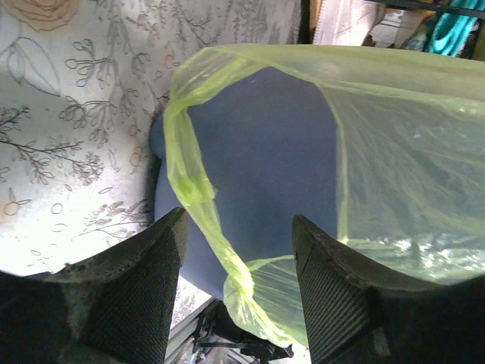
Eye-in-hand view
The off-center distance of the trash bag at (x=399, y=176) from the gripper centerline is 0.078 metres right.
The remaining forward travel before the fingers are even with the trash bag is 0.013 metres.
